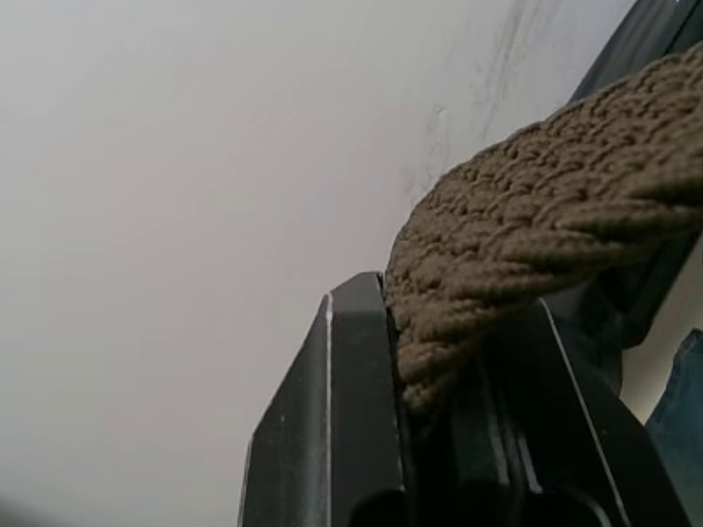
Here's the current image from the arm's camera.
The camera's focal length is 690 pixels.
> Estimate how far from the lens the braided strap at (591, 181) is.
66 millimeters
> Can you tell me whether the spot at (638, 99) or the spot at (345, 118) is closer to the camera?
the spot at (638, 99)
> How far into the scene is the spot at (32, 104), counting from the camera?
755 millimeters
